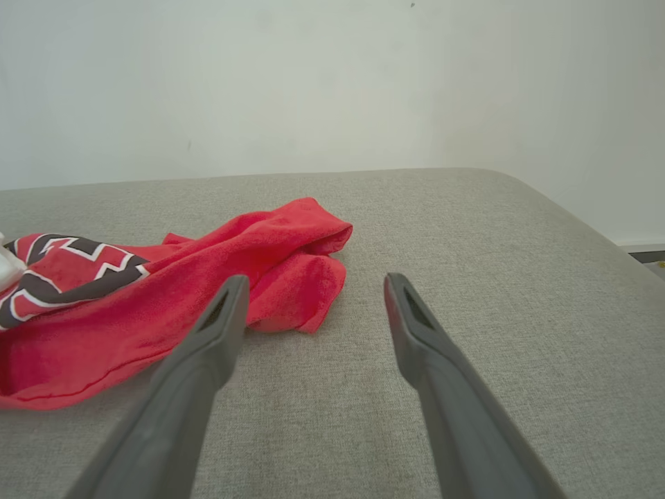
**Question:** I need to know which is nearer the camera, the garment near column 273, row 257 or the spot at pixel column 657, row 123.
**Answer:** garment near column 273, row 257

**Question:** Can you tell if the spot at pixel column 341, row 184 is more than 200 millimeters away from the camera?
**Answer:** Yes

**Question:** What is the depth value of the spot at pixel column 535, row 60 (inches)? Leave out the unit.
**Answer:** 24

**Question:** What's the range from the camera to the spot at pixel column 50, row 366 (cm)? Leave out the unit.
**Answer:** 16

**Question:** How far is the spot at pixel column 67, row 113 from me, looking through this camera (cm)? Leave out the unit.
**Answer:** 57

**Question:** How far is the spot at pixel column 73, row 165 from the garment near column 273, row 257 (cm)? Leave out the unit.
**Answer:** 62

